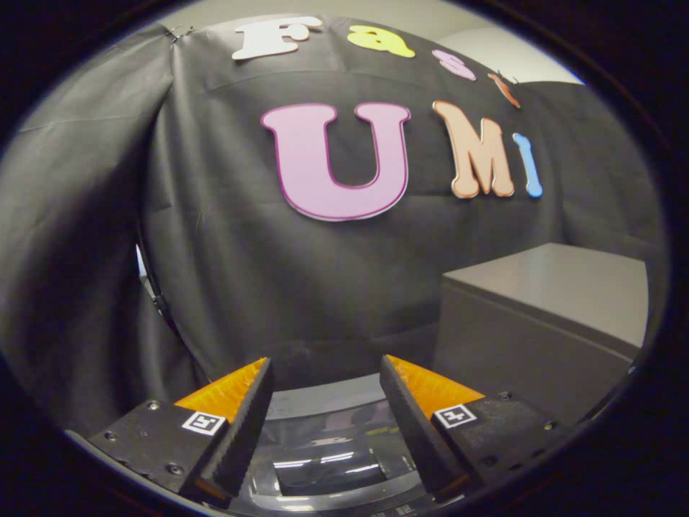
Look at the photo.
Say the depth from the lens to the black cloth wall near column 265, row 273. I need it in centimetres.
Approximately 37.6 centimetres.

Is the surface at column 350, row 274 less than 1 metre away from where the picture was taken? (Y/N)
Y.

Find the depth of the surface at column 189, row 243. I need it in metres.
Approximately 0.339 metres.

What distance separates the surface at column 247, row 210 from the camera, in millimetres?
Approximately 354 millimetres.

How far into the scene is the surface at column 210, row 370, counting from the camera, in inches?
Approximately 14.7 inches.

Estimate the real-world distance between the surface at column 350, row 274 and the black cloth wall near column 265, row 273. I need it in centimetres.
Approximately 14.4 centimetres.

